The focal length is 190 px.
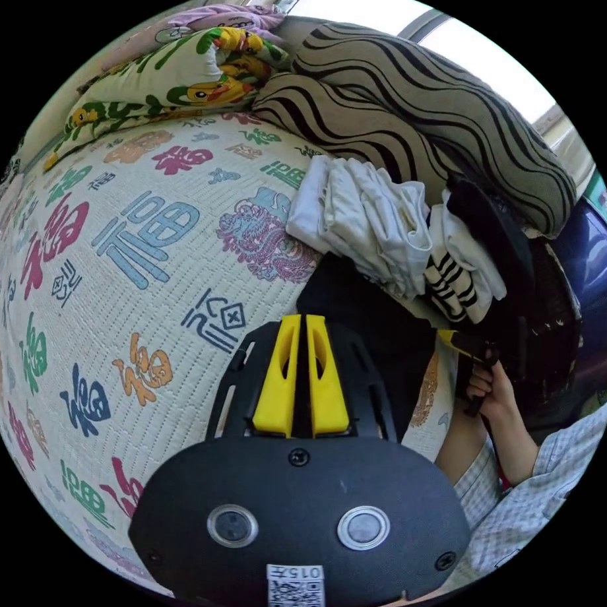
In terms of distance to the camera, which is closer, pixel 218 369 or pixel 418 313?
pixel 218 369

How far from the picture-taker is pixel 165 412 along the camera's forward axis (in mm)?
154

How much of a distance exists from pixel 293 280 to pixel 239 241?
10.2cm

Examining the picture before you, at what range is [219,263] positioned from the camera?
0.797ft

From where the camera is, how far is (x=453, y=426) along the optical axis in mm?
288

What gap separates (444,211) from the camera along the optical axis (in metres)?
0.280

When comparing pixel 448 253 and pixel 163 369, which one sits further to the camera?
pixel 448 253

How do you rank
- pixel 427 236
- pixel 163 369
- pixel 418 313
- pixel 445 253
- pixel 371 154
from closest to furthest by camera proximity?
pixel 163 369
pixel 427 236
pixel 445 253
pixel 418 313
pixel 371 154

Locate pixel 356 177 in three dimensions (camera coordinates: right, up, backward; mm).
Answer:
(109, 263, -326)

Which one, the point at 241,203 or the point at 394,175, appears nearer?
the point at 241,203

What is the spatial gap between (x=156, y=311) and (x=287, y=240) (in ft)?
0.726

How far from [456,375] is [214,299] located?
0.544 meters

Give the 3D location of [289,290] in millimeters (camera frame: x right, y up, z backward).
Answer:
(-19, 19, -265)

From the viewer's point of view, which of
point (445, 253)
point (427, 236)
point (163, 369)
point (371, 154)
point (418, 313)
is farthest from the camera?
point (371, 154)

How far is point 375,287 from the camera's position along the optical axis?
327 millimetres

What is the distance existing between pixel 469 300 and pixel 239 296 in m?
0.405

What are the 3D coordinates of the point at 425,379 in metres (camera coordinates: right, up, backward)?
(0.242, -0.148, -0.300)

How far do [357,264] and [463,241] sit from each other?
197mm

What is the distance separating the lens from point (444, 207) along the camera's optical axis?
28.7cm

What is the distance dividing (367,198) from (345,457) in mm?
352

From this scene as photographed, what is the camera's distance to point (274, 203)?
32.2cm

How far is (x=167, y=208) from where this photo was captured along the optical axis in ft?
0.795

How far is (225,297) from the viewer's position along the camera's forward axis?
22.9 centimetres
